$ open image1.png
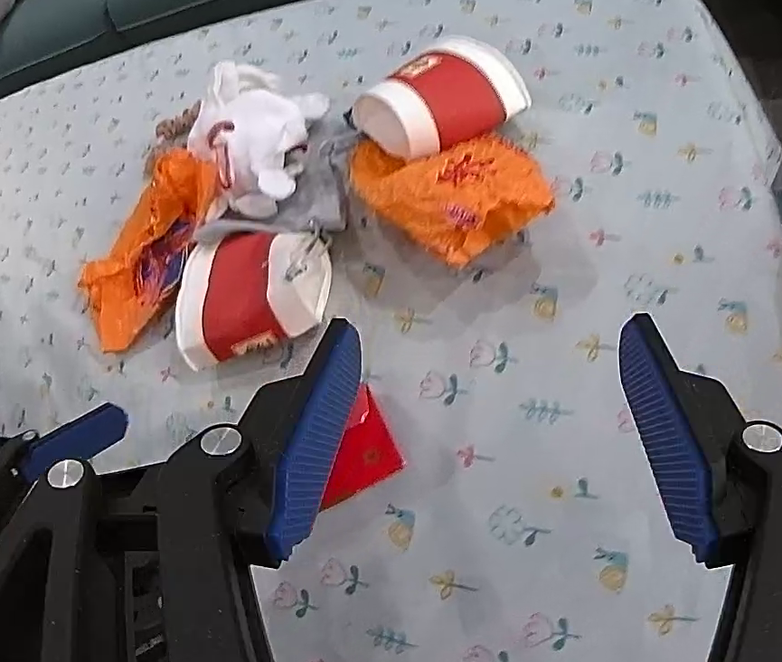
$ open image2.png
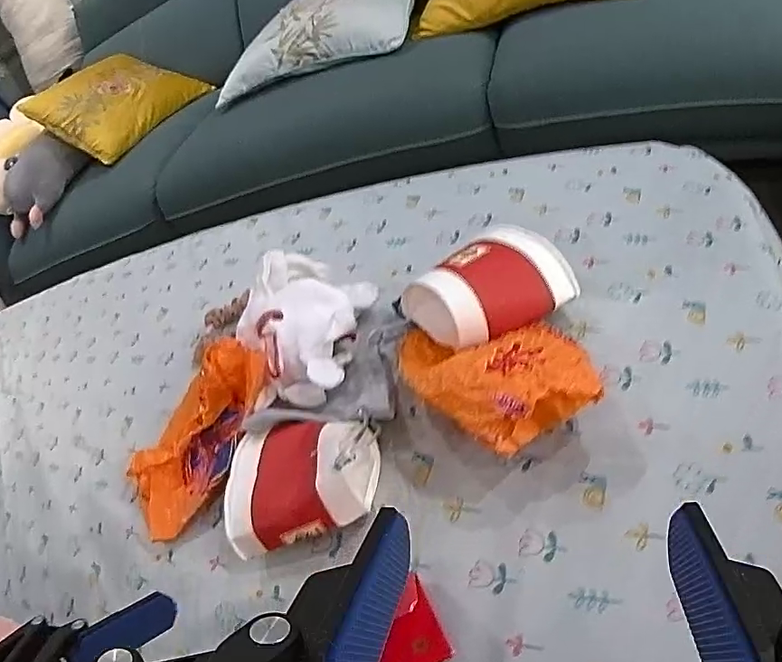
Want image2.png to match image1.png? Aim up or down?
Down.

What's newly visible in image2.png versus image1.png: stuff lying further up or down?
Up.

